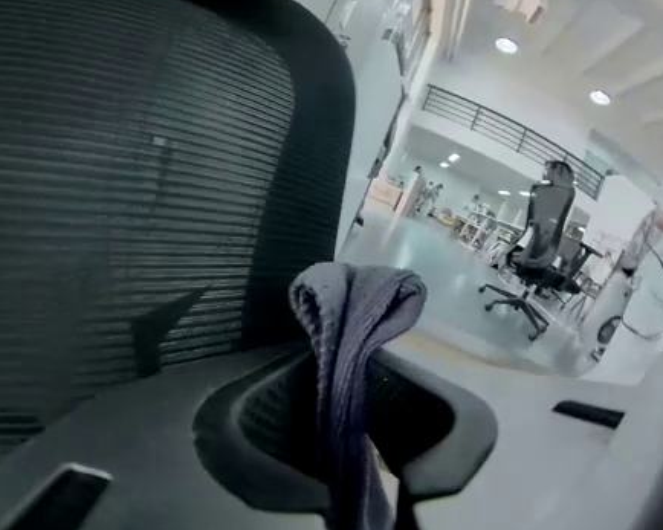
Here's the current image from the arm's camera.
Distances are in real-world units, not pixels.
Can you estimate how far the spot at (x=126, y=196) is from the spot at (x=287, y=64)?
13.8 cm.

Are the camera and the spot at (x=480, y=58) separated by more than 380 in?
No.

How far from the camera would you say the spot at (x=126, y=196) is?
10.4 cm.

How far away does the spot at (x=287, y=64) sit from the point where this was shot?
12.7 cm.

